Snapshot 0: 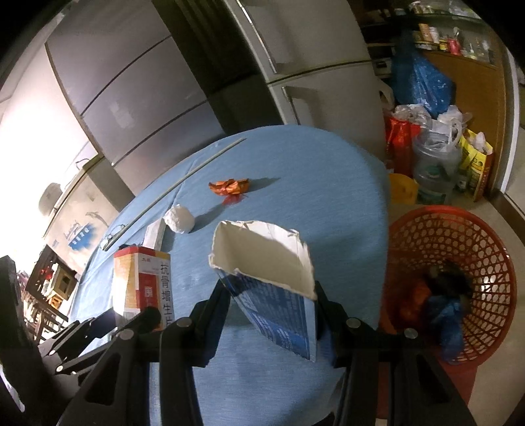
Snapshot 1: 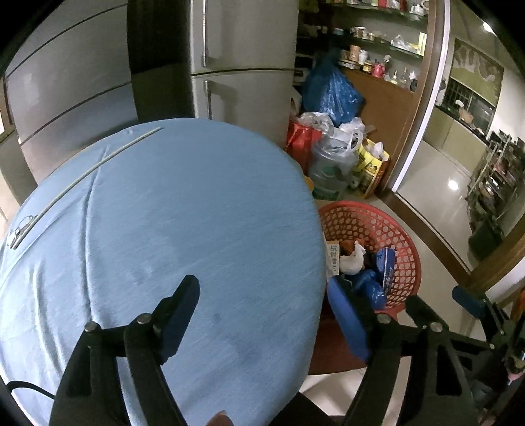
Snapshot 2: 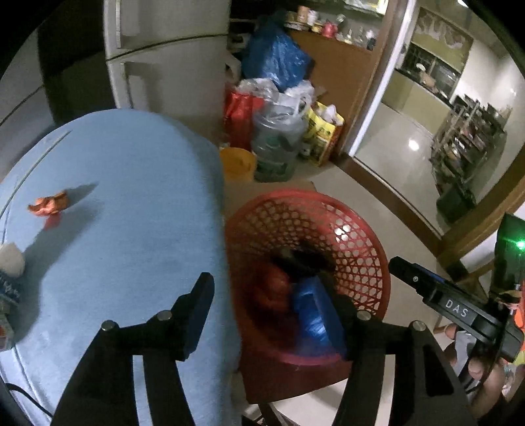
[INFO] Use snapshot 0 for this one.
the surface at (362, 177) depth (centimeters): 26.2
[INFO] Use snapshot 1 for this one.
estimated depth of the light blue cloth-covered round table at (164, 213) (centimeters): 28.0
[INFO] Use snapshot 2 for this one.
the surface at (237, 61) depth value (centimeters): 92.0
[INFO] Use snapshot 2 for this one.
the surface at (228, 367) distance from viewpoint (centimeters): 13.5
